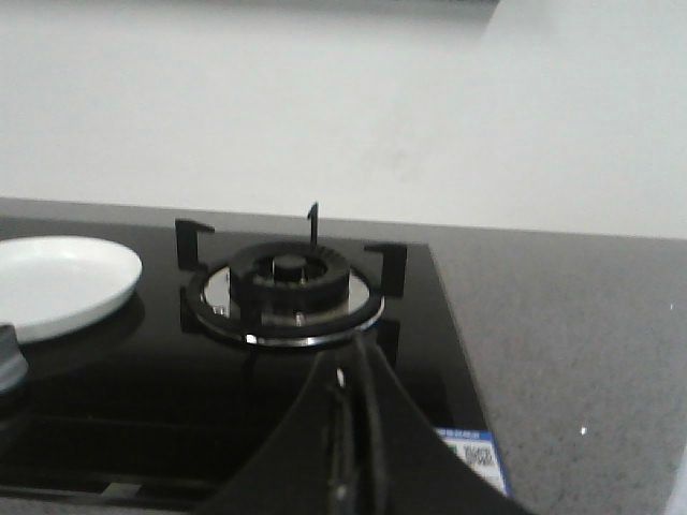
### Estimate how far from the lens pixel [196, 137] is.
723 mm.

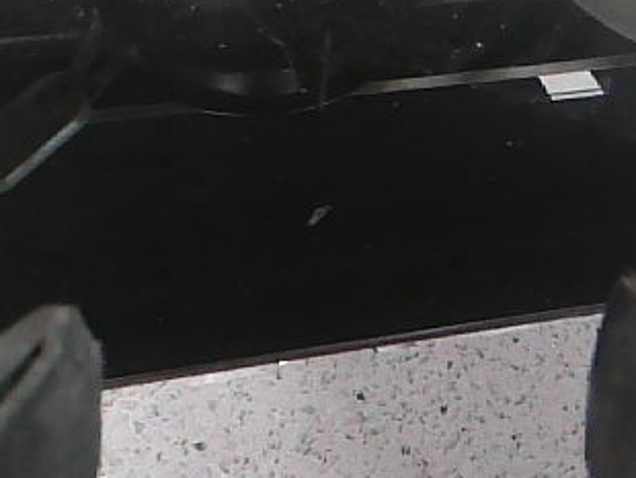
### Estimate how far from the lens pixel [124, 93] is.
348 mm.

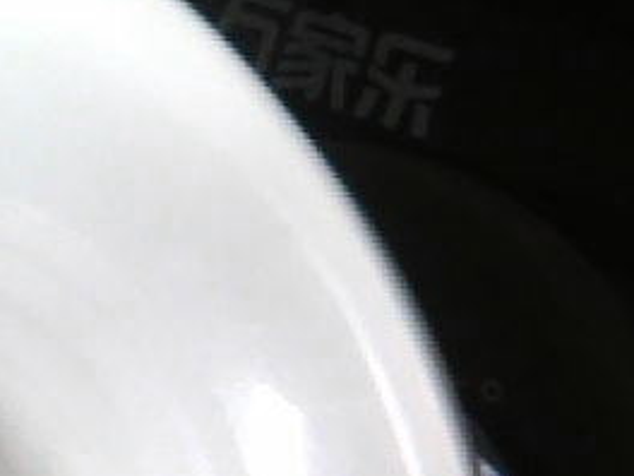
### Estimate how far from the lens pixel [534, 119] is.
185 mm.

